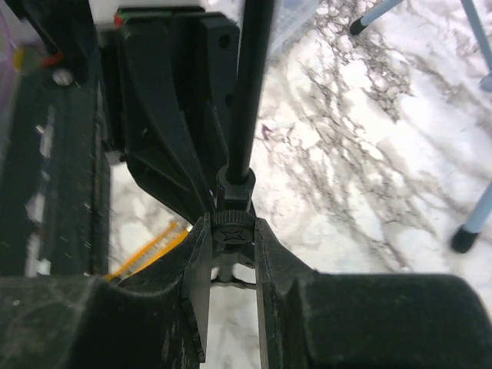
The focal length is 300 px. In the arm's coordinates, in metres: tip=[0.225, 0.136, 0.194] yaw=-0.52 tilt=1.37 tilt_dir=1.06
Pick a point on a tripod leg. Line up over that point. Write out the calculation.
Tripod leg: pixel (367, 17)
Spot straight below the gripper: (236, 226)
Gap right in the image: about 0.177 m
Gap up in the image: about 0.372 m
Image right, in the arm's axes = (cos(yaw), sin(yaw)) = (cos(-0.52), sin(-0.52)) = (0.868, -0.497)
Image up, in the arm's axes = (-sin(yaw), cos(yaw)) = (0.497, 0.868)
Move = gap right * image right + gap up * image up = 0.177 * (0.868, -0.497) + 0.372 * (0.497, 0.868) = (0.339, 0.235) m
New position = tip + move = (0.225, 0.136) + (0.339, 0.235) = (0.564, 0.371) m
Length of the move = sqrt(0.339^2 + 0.235^2) = 0.412 m
Lined up already (within 0.02 m)? 0.412 >= 0.02, so no
